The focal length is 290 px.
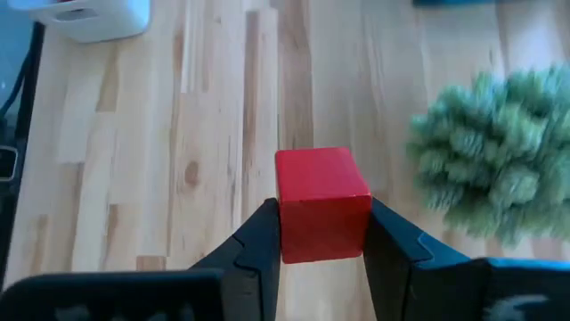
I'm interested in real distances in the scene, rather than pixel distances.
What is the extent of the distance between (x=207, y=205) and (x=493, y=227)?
28.9 centimetres

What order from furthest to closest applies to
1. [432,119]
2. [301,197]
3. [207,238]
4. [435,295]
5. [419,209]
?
[207,238]
[419,209]
[432,119]
[301,197]
[435,295]

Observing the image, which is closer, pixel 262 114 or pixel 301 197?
pixel 301 197

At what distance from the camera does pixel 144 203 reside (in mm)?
363

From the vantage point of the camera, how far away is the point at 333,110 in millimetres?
352

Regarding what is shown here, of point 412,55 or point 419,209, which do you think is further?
point 412,55

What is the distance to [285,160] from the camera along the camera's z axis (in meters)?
0.109

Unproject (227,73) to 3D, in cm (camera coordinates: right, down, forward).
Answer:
(-8.3, -11.5, 38.1)

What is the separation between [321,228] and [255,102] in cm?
29.3

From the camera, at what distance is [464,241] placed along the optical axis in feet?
1.001

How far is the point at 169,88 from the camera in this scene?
38.9cm

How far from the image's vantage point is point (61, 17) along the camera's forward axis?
35.9cm

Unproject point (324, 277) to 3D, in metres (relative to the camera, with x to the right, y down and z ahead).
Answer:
(0.038, 0.129, 0.318)

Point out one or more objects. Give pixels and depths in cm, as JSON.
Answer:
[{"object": "red cube", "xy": [321, 204], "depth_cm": 9.2}]

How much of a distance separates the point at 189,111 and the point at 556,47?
1.460ft

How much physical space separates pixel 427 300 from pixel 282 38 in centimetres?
37.4

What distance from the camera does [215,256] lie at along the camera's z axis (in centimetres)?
6.5

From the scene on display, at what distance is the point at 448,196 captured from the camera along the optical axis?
9.02 inches
